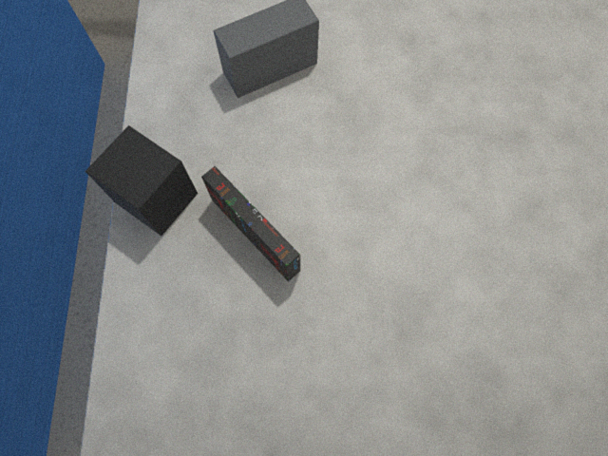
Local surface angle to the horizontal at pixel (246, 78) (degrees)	90
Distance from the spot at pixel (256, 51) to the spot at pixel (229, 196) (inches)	7.4
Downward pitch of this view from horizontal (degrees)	71
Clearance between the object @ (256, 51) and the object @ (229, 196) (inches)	5.2
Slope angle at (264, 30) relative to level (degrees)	0
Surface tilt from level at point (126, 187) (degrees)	0
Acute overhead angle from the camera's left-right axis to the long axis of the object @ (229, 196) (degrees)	47
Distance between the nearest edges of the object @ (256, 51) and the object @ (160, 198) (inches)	5.4
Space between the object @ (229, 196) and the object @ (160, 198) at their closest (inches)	0.8
